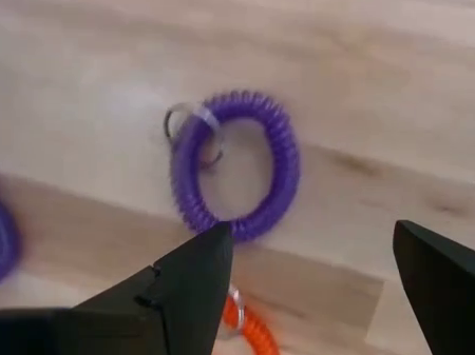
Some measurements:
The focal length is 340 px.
Input: How far off is the purple coil at 234,105 from the hand's fingertips (centimetres)?
Output: 5.7
Input: Where is the orange coil at 255,332 relative to my fingertips, in my own frame (centimetres)? Positive means right and up and forward.
Output: [-2.3, -5.5, 1.4]
